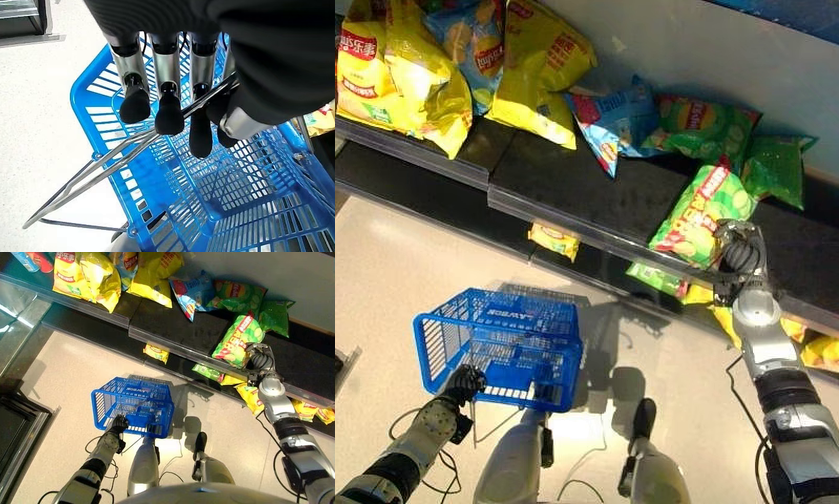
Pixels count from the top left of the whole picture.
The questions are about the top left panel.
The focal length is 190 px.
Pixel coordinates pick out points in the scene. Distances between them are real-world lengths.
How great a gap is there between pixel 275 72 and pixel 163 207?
1.056ft

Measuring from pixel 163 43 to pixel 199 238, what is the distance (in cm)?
33.7

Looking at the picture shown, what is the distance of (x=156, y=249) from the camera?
10.41 inches

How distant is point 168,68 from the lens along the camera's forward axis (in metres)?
0.130

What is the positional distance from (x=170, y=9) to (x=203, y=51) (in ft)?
0.178

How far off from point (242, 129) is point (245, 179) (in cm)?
37.2

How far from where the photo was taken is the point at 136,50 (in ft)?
0.390

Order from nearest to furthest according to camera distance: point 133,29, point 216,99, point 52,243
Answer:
1. point 133,29
2. point 216,99
3. point 52,243

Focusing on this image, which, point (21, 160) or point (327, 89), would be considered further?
point (21, 160)

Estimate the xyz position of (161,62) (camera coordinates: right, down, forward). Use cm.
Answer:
(-0.4, -4.1, 12.7)

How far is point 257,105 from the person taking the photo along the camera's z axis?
7.7 cm

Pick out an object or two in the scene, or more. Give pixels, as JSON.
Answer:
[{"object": "thin metal handle", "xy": [122, 157]}]

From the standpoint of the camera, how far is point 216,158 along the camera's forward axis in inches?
17.81

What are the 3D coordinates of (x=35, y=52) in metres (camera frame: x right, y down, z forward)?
(-0.586, -0.323, 0.887)

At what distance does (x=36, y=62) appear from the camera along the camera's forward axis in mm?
875

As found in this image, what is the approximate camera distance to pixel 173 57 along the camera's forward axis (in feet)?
0.411

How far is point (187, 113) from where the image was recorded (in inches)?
5.15

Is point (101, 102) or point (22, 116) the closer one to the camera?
point (101, 102)
